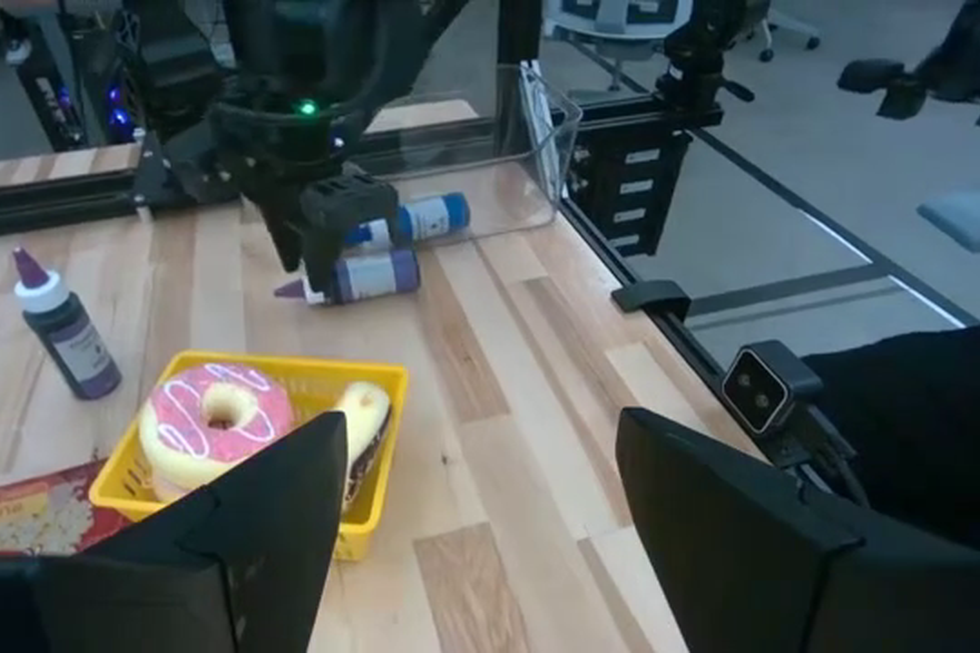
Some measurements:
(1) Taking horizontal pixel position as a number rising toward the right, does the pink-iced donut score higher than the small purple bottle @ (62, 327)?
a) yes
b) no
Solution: a)
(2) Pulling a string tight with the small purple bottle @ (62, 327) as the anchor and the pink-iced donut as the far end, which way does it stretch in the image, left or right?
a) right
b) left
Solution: a)
